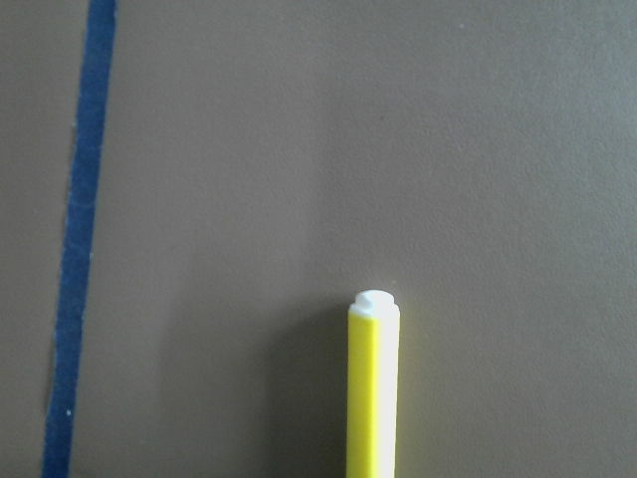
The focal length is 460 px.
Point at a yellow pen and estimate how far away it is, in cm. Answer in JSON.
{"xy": [374, 314], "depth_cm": 14.3}
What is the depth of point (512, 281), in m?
0.152
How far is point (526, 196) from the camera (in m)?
0.150
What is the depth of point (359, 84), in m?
0.150
